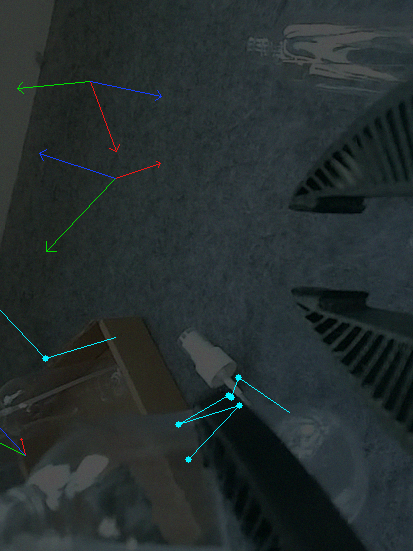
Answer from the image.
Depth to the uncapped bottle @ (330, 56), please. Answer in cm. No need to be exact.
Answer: 27 centimeters
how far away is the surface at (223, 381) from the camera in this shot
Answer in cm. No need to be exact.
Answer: 30 centimeters
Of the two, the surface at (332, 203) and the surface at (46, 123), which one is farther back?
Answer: the surface at (46, 123)
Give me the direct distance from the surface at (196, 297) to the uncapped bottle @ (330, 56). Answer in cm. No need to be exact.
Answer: 18 centimeters
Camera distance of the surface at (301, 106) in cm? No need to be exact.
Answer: 28 centimeters
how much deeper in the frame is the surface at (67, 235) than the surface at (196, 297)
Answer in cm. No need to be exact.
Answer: 8 centimeters
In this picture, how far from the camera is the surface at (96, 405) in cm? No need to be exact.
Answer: 38 centimeters
